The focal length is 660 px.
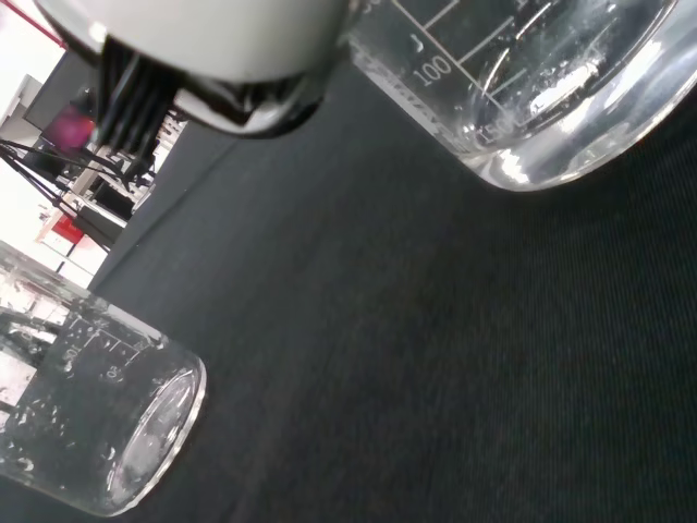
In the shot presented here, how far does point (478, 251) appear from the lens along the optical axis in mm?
147

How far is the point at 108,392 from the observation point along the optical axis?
217mm

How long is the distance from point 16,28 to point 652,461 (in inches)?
144.37

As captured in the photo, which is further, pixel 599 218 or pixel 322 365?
pixel 322 365

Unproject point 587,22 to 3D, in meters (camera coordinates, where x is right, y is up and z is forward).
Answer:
(0.040, 0.041, 0.113)

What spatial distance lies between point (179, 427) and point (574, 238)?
15.0 centimetres

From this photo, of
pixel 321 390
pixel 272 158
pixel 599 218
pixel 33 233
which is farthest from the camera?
pixel 33 233

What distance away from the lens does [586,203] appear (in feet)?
0.42

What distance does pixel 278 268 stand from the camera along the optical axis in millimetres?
250

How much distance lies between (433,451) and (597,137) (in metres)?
0.06

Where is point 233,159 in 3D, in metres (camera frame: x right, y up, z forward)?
(-0.080, 0.070, 0.453)

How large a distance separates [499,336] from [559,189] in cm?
3.5

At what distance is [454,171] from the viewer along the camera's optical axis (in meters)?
0.18

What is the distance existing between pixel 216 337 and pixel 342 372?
10.7 centimetres

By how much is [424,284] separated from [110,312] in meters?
0.12

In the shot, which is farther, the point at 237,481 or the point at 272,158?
the point at 272,158

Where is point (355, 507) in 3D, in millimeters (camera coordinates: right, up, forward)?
(1, -47, 129)

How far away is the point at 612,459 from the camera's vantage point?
9.1 cm

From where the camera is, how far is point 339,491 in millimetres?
136

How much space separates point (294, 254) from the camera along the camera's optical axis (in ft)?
0.80

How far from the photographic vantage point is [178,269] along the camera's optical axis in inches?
15.40

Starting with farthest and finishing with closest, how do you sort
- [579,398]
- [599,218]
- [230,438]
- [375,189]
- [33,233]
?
[33,233]
[375,189]
[230,438]
[599,218]
[579,398]

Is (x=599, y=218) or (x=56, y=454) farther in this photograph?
(x=56, y=454)
